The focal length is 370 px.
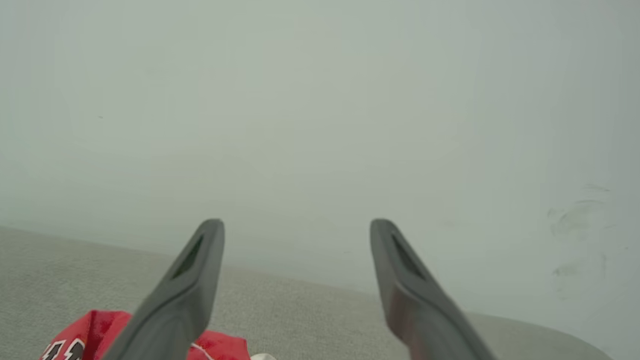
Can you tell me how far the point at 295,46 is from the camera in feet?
1.959

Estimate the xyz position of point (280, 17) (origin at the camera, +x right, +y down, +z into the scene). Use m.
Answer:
(-0.064, -0.256, 0.590)

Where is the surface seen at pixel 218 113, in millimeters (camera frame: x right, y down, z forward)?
(-178, -117, 632)

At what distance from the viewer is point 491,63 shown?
1.897ft

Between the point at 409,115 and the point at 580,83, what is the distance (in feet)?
0.826

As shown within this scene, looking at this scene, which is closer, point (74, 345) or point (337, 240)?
point (74, 345)

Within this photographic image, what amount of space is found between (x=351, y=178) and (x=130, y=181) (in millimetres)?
421

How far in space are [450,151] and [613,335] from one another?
18.06 inches

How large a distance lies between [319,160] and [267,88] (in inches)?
5.83

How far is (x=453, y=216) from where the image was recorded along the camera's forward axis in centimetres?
63.5

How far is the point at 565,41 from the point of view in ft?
1.847

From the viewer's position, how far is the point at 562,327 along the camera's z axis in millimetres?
659

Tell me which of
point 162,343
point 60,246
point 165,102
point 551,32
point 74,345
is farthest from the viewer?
point 165,102

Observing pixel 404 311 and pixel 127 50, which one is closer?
pixel 404 311

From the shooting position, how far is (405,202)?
636 millimetres

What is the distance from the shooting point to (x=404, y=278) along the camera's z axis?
8.2cm

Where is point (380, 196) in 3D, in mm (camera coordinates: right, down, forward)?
(103, 29, 638)

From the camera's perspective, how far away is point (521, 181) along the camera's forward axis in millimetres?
612

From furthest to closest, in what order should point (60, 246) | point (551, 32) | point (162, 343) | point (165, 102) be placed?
point (165, 102)
point (551, 32)
point (60, 246)
point (162, 343)

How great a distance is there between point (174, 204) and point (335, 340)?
0.443 m

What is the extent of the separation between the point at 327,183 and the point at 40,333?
1.491 ft

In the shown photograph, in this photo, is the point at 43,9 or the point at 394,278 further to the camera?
the point at 43,9

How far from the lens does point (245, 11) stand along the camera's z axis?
593 millimetres
